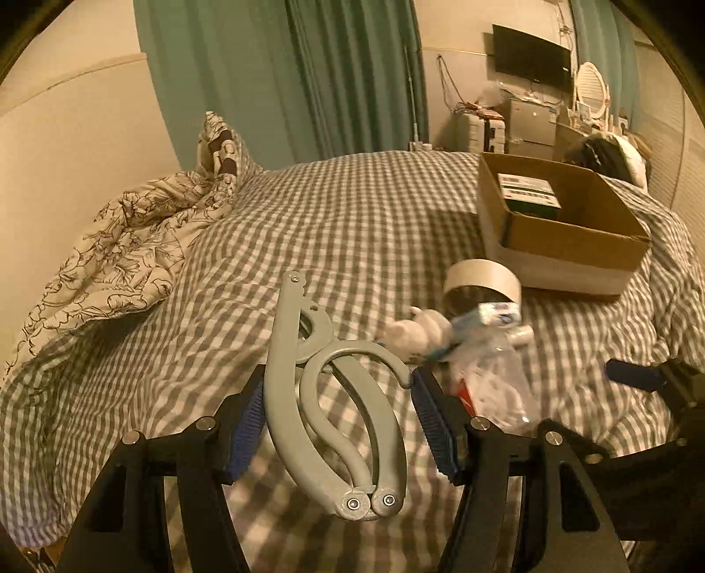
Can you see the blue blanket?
no
Can the camera see the grey-checked bedspread right now?
yes
